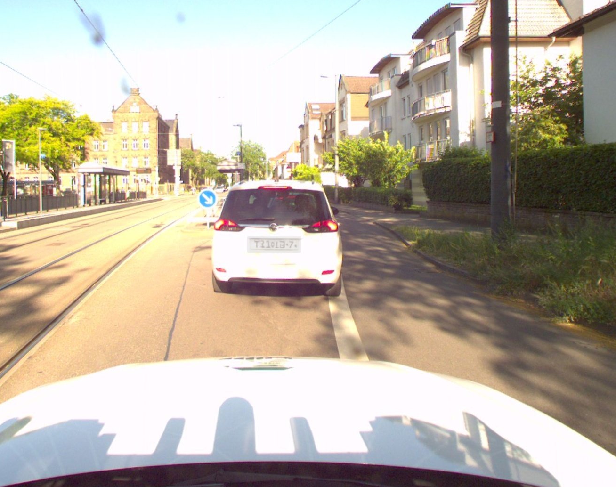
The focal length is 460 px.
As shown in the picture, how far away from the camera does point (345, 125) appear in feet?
166

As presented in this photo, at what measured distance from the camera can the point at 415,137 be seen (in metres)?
31.4

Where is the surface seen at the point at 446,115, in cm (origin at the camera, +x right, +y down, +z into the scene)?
(779, -736, 2678)

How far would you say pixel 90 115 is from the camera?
171ft

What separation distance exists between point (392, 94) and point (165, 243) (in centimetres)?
2722

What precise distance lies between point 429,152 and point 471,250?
2179 centimetres

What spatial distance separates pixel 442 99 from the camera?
26407 millimetres

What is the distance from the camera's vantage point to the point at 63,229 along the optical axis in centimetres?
1663

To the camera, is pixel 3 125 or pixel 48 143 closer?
pixel 3 125

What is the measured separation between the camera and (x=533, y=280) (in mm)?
6753

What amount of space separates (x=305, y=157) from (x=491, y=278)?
213ft

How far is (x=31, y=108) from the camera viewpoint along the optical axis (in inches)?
1866

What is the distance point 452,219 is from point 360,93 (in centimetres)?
3479

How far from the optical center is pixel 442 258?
968 cm

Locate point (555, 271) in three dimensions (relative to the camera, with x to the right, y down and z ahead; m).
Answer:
(2.97, 0.30, 6.14)

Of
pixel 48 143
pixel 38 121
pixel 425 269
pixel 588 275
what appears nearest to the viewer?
pixel 588 275

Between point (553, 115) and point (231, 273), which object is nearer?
point (231, 273)

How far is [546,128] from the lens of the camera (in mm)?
17740

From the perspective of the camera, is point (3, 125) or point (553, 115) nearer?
point (553, 115)

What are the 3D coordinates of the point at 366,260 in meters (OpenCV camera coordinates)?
(1.16, 0.30, 9.93)

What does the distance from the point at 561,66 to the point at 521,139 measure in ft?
14.2

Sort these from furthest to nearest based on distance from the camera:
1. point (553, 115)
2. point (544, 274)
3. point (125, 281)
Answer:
point (553, 115), point (125, 281), point (544, 274)

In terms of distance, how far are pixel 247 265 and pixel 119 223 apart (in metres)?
14.6
